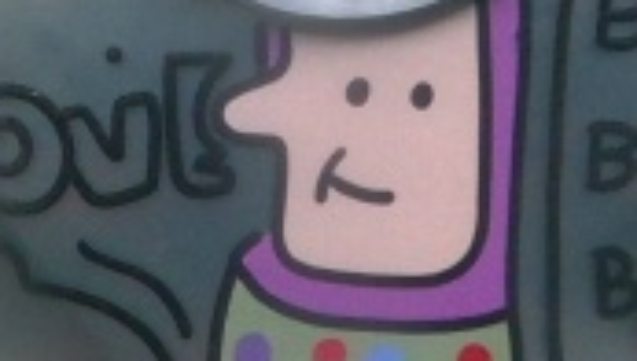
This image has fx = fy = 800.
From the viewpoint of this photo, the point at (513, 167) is 3 in away.
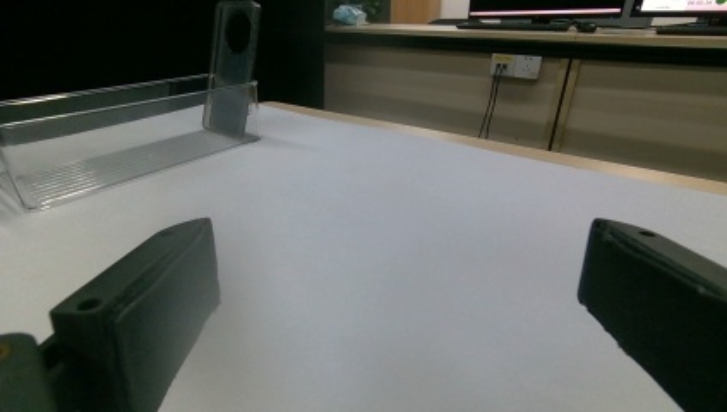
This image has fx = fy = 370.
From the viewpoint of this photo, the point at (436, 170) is 15 in away.
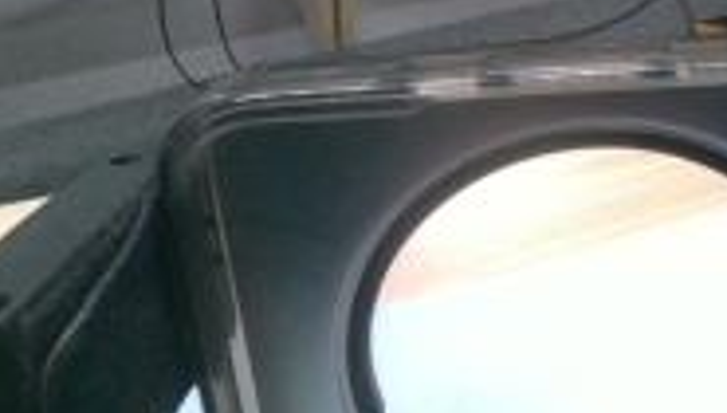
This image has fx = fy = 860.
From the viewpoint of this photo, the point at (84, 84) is 62 in away.
